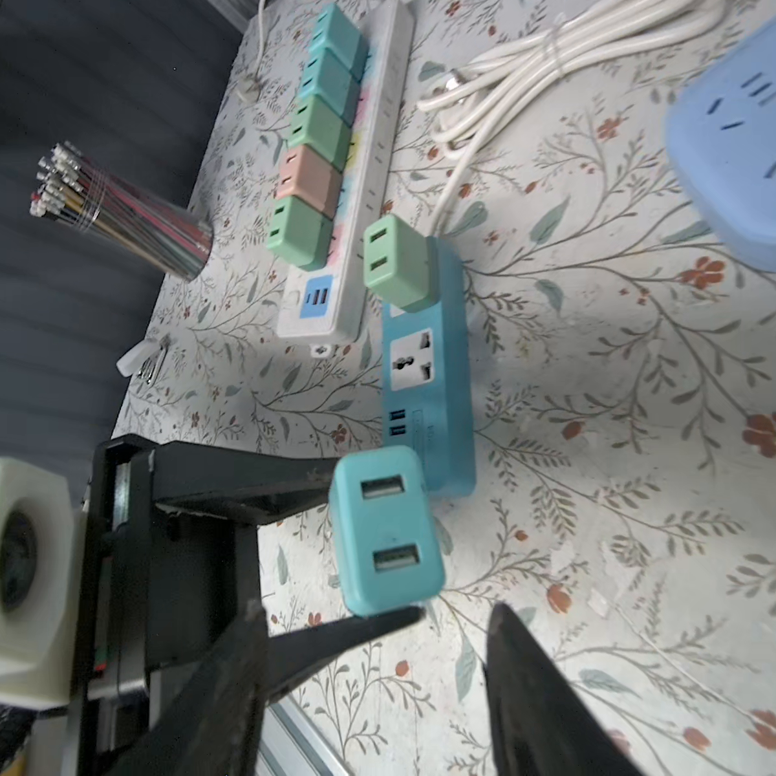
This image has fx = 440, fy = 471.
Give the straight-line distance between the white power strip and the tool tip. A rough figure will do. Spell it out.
Two hundred seventy-three millimetres

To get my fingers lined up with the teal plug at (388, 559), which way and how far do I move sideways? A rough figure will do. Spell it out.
Right by four millimetres

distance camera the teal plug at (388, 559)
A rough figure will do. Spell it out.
One hundred seventeen millimetres

